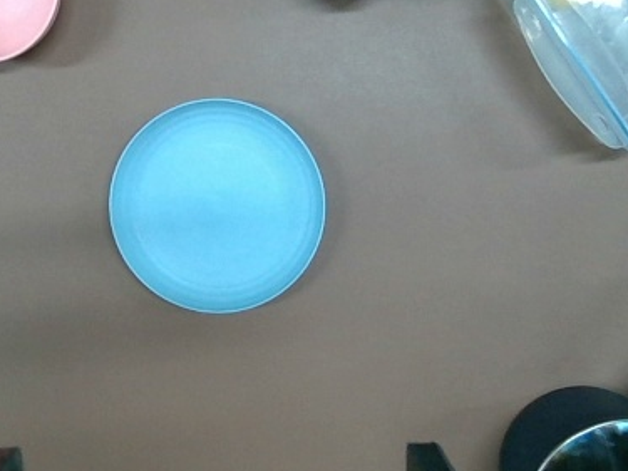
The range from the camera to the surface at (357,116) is 61.0 centimeters.
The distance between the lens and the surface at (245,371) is 64.7 centimeters.
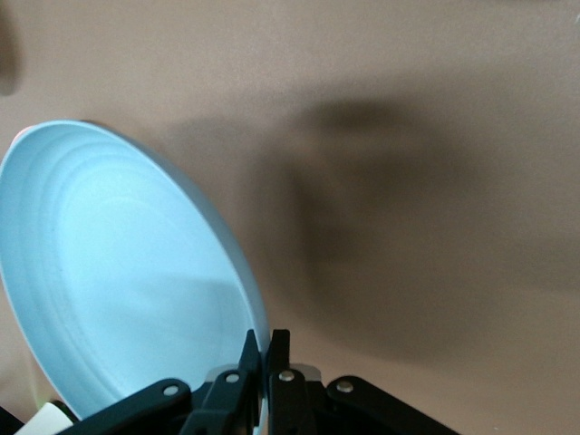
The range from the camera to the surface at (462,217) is 22.3 centimeters.
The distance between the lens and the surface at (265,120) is 26.7 centimeters.
